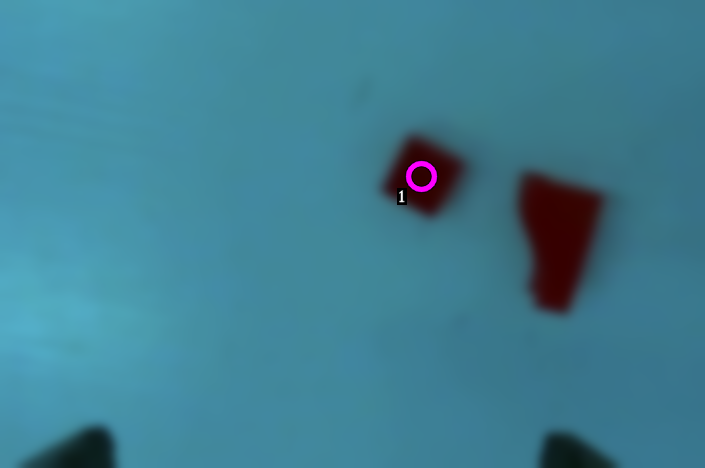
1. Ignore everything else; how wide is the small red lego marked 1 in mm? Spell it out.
seventeen millimetres
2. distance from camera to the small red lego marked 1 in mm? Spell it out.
two hundred forty-one millimetres
